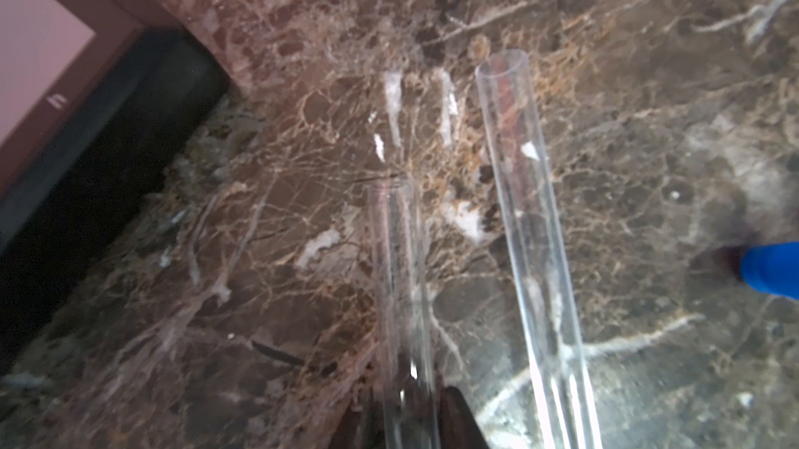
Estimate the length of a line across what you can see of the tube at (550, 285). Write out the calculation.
Physical size ≈ 1.7 cm
Edge pixels: (516, 292), (570, 281)
Apparent size = √((570 − 516)² + (292 − 281)²) = 55 px
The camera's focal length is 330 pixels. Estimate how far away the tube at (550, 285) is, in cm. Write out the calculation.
Depth = focal length × physical size ÷ apparent size = 330 × 1.7 ÷ 55 = 10.2 cm
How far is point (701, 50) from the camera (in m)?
0.111
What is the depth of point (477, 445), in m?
0.070
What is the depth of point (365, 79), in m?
0.107
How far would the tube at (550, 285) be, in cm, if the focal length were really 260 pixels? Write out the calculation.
Depth = focal length × physical size ÷ apparent size = 260 × 1.7 ÷ 55 = 8.0 cm
